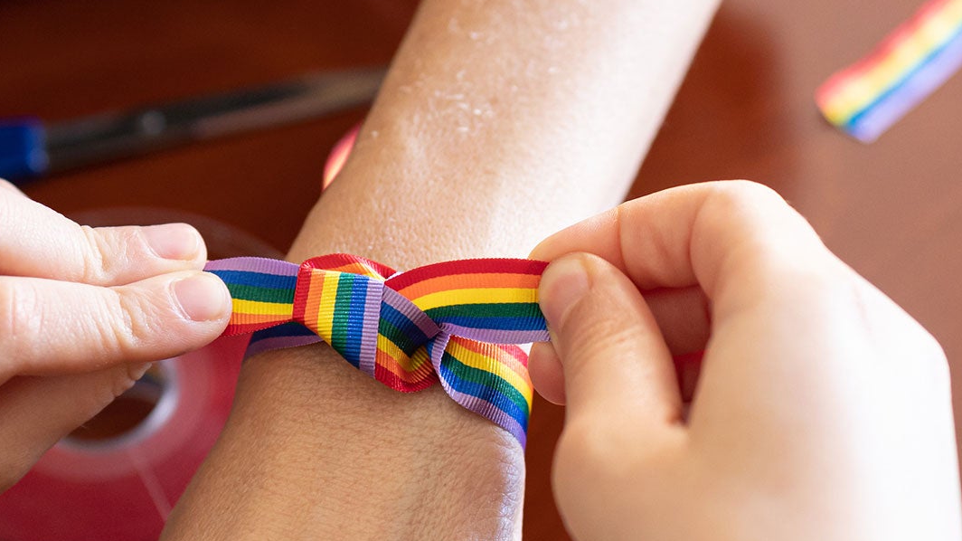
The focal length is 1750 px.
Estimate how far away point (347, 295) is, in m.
0.362
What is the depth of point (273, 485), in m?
0.367
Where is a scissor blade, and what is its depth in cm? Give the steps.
Pixel: (206, 117)
Opposite edges: (46, 147), (384, 73)
Span in pixels = sqrt((384 - 46)**2 + (147 - 73)**2) = 346 px
Real span ~ 9.2 cm
Depth = focal length * real span / span in pixels = 1750 * 9.2 / 346 = 46.5 cm
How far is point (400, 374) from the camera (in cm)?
37.3
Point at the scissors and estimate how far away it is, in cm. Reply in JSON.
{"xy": [98, 130], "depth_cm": 46.6}
